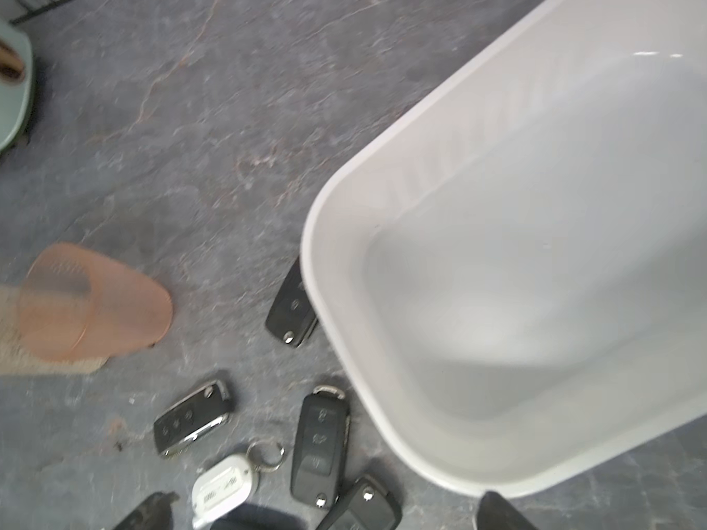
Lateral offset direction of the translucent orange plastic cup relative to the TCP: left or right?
Left.
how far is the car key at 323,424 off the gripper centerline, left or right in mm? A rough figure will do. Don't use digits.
Left three millimetres.
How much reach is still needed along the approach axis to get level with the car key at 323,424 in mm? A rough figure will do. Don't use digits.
One hundred three millimetres.
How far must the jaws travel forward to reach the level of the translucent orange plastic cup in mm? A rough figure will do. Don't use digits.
One hundred twenty-nine millimetres.
